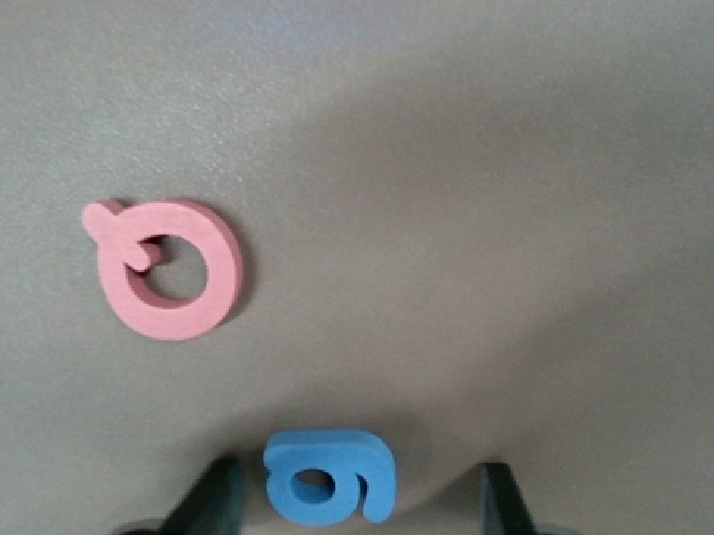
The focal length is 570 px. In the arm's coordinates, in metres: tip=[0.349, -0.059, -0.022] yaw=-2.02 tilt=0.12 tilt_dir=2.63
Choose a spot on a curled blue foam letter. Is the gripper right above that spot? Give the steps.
Curled blue foam letter: pixel (357, 463)
Where the gripper would land: (361, 502)
Error right in the image ~ 0.001 m
Error up in the image ~ 0.023 m
Image right, in the arm's axes = (cos(yaw), sin(yaw)) = (cos(-2.02), sin(-2.02)) = (-0.434, -0.901)
Image up, in the arm's axes = (-sin(yaw), cos(yaw)) = (0.901, -0.434)
Move = error right * image right + error up * image up = 0.001 * (-0.434, -0.901) + 0.023 * (0.901, -0.434) = (0.020, -0.011) m
Target = tip + move = (0.349, -0.059) + (0.020, -0.011) = (0.369, -0.070) m
Distance to move = sqrt(0.020**2 + (-0.011)**2) = 0.023 m
Lined up (within 0.02 m)? 0.023 >= 0.02, so no
